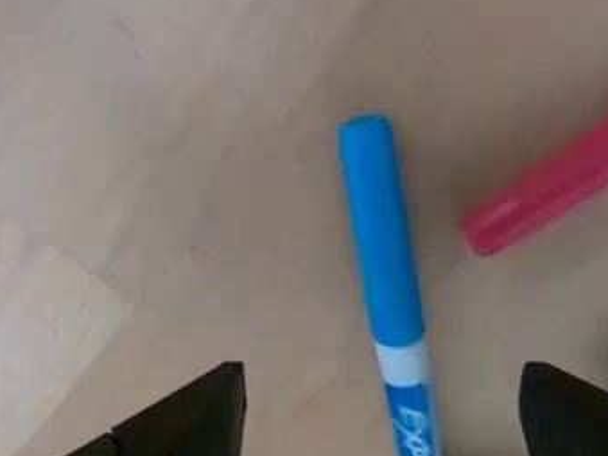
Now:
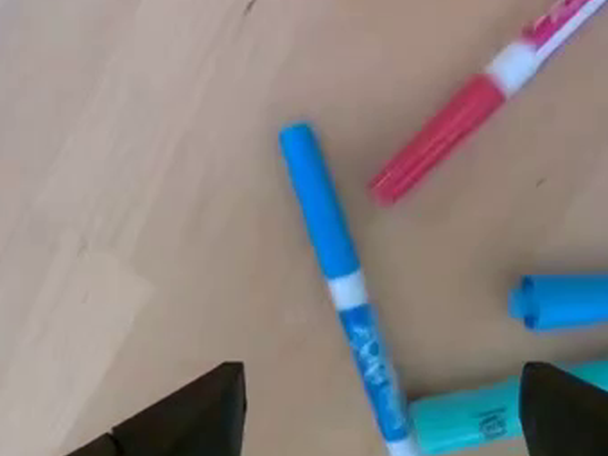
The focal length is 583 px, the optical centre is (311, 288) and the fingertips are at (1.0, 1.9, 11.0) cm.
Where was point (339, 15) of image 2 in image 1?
out of view
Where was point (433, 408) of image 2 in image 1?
out of view
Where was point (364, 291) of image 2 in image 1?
[425, 366]
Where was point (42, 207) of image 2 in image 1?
out of view
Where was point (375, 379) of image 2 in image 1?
out of view
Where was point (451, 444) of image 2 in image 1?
out of view
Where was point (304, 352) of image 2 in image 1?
[327, 415]
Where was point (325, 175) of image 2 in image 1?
[400, 195]
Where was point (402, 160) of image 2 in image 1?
[525, 191]
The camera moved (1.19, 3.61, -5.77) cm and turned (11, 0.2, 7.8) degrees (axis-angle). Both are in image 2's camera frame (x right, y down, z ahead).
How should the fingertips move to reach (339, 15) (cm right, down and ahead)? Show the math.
Match in image 1: out of view, so can't triangulate
Estimated depth ≈ 16.5 cm
Right of the camera = (x - centre x) * depth / focal length = (339 - 311) * 16.5 / 583 = 0.8 cm
Down from the camera = (y - centre y) * depth / focal length = (15 - 288) * 16.5 / 583 = -7.7 cm
From the fingertips = (right, down, depth) - fingertips = (0.8, -7.7, 16.5) - (1.0, 1.9, 11.0) = (-0.2, -9.6, 5.5) cm
Between the fingers? no
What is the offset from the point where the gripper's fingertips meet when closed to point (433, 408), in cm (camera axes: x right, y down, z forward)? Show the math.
Match in image 1: out of view, so can't triangulate
Estimated depth ≈ 18.5 cm
Right of the camera = (x - centre x) * depth / focal length = (433 - 311) * 18.5 / 583 = 3.9 cm
Down from the camera = (y - centre y) * depth / focal length = (408 - 288) * 18.5 / 583 = 3.8 cm
From the fingertips = (right, down, depth) - fingertips = (3.9, 3.8, 18.5) - (1.0, 1.9, 11.0) = (2.9, 1.9, 7.5) cm
Between the fingers? no
